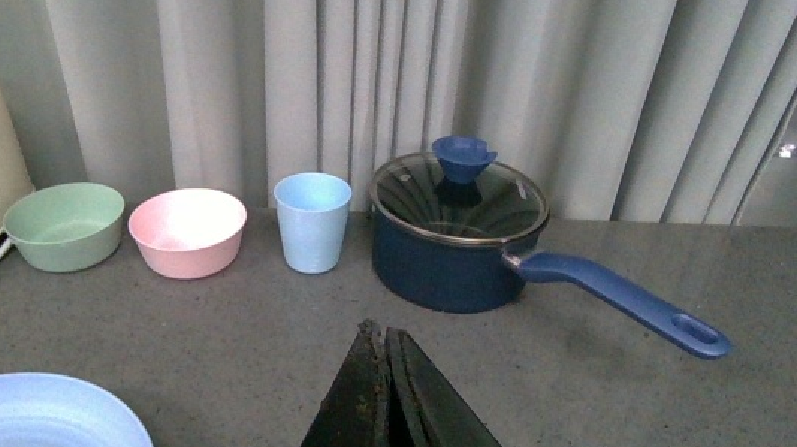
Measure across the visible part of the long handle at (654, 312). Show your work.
Real size ≈ 16.2 cm
Edge pixels: (526, 256), (729, 346)
Apparent size = √((729 − 526)² + (346 − 256)²) = 222 px
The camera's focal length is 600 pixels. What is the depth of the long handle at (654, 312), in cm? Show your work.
Depth = focal length × real size ÷ apparent size = 600 × 16.2 ÷ 222 = 43.8 cm
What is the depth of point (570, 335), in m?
0.530
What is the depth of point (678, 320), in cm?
40.9
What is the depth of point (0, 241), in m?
0.626
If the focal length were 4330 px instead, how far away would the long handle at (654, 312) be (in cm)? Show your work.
Depth = focal length × real size ÷ apparent size = 4330 × 16.2 ÷ 222 = 316.0 cm
